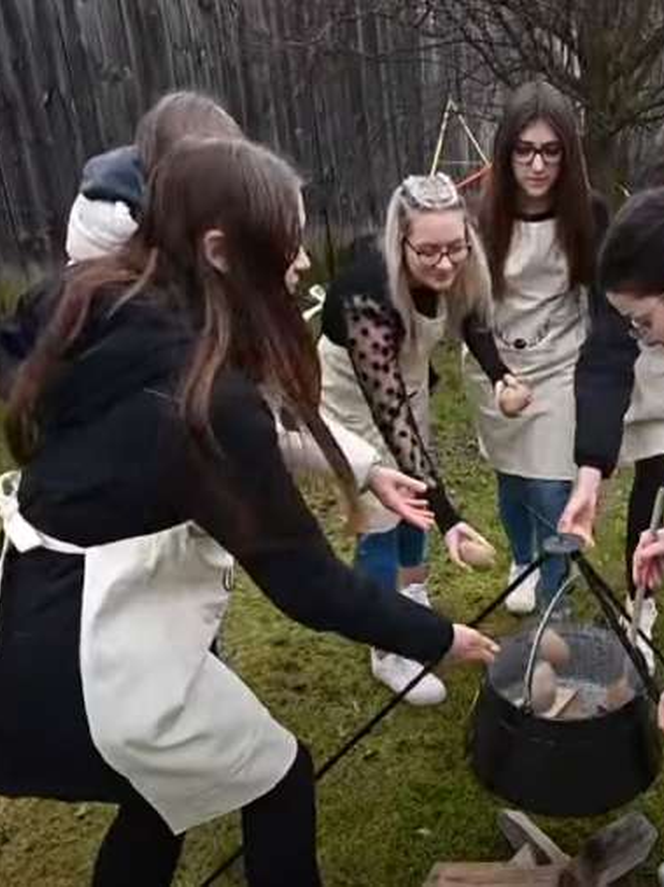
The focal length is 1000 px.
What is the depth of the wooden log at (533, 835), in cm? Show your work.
Endpoints: (503, 808), (563, 866)
Actual size ≈ 18.4 cm
Apparent size = √((563 − 503)² + (866 − 808)²) = 83 px
Depth = focal length × actual size / apparent size = 1000 × 18.4 / 83 = 221.7 cm
